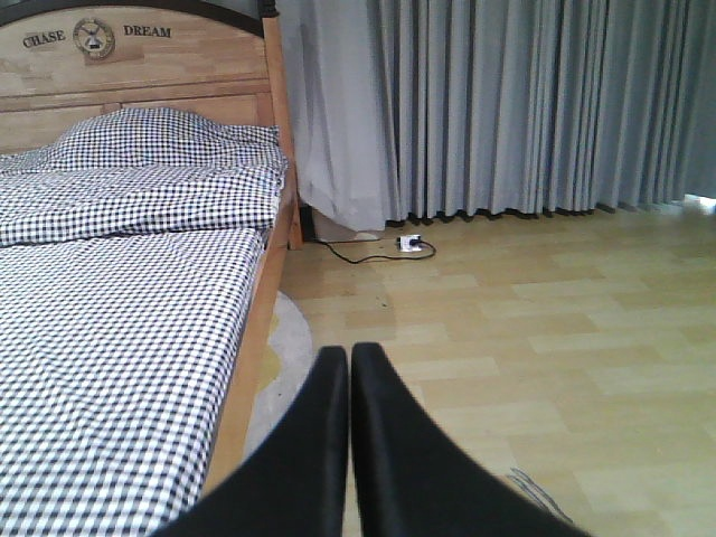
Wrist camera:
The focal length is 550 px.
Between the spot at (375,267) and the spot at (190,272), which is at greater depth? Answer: The spot at (375,267)
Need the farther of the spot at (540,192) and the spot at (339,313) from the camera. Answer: The spot at (540,192)
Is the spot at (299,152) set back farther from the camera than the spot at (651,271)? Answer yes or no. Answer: Yes
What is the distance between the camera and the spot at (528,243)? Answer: Approx. 2.52 meters
